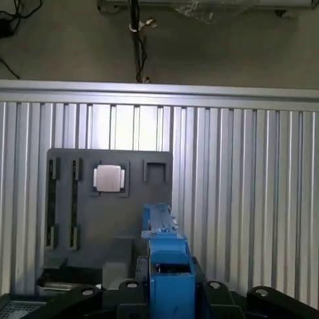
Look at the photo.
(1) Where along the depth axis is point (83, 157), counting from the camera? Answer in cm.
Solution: 42.0 cm from the camera.
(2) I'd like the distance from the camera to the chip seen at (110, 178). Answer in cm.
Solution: Somewhere near 40.8 cm.
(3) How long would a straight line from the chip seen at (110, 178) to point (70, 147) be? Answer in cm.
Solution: Around 8.8 cm, point to point.
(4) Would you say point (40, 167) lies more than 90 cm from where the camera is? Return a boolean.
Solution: false
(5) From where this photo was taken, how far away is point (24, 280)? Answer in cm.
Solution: Maybe 41.3 cm.
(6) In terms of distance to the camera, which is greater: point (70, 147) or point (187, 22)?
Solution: Looks like point (187, 22).
